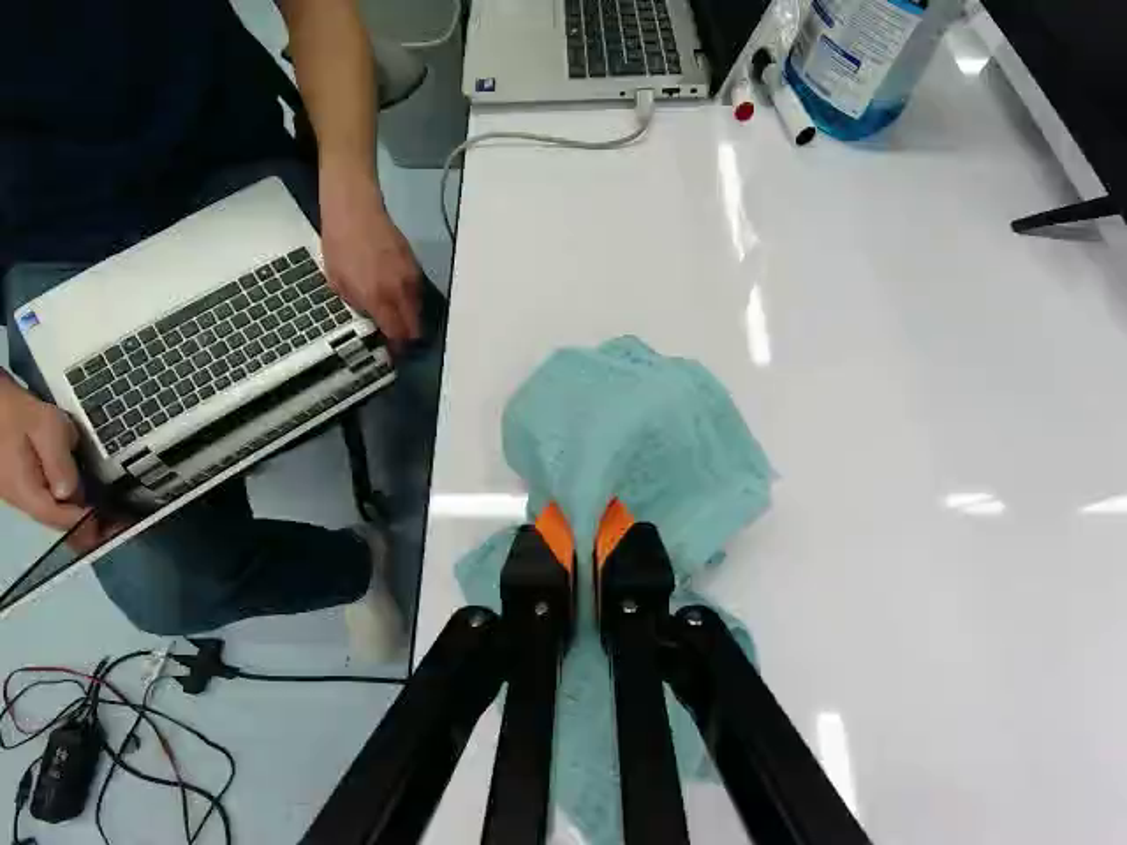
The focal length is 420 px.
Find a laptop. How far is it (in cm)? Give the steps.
Position in the image: (534, 51)
Endpoints: (467, 51), (742, 51)
Size in the image = 742 - 467 = 275 px
True size ~ 24.9 cm
Distance from the camera = focal length * true size / size in the image = 420 * 24.9 / 275 = 38.0 cm
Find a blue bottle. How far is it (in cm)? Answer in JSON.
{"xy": [858, 57], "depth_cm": 31.1}
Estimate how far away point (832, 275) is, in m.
0.312
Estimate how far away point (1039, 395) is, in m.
0.277
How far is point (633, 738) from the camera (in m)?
0.092
